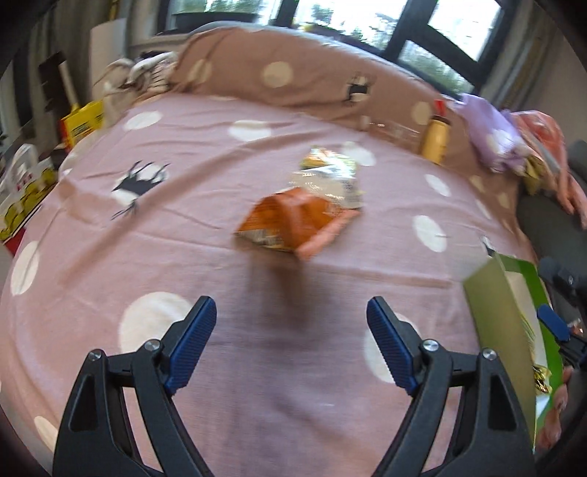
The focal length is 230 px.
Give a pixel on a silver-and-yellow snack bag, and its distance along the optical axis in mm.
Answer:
(328,176), 239 mm

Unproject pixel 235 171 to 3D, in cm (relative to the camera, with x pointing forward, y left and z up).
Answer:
(26.8, 7.4, 8.6)

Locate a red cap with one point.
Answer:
(440, 107)

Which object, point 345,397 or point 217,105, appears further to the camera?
point 217,105

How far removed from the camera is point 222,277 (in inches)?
7.29

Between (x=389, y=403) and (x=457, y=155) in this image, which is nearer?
(x=389, y=403)

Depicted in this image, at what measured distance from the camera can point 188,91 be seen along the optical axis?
42.2cm

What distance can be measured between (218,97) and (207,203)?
1.108 feet

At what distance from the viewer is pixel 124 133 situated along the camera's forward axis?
10.31 inches

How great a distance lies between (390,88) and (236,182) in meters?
0.501

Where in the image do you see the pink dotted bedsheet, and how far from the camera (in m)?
(183, 228), 0.202 m

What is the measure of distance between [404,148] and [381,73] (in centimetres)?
21.3

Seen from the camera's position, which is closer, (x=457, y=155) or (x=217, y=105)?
(x=217, y=105)

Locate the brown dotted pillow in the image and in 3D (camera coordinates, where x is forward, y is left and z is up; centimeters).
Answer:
(294, 76), at (43.9, 0.0, 39.5)

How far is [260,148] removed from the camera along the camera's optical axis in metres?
0.308

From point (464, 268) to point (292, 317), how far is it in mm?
284

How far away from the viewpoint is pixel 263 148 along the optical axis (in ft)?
1.019

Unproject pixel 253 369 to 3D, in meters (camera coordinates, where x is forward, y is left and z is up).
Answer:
(0.145, 0.030, -0.095)

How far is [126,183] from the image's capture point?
20.9cm

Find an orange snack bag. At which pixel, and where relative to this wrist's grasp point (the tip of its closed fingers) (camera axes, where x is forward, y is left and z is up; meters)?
(294, 221), offset (0.038, 0.000, 0.049)

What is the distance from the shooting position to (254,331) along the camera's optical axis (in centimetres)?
16.4

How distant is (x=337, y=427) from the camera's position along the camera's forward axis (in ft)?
0.406
